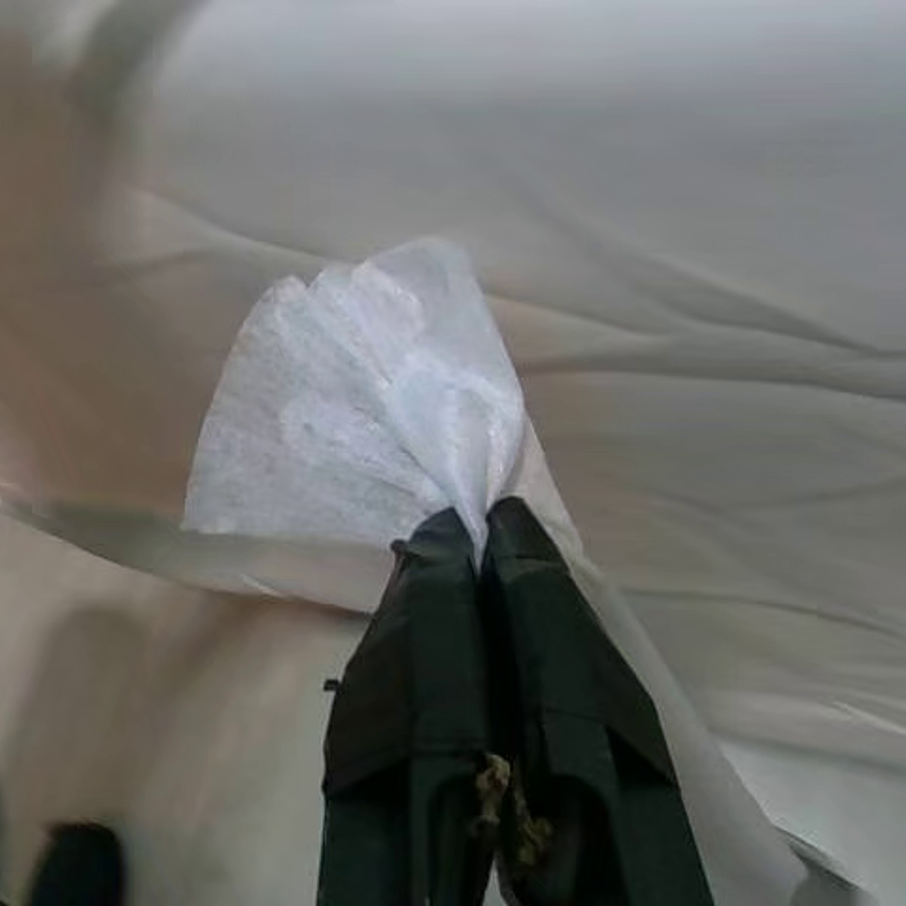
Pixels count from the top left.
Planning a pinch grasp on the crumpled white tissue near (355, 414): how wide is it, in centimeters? ~4.4 centimeters.
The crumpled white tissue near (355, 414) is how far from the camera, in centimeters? ~11.7 centimeters.
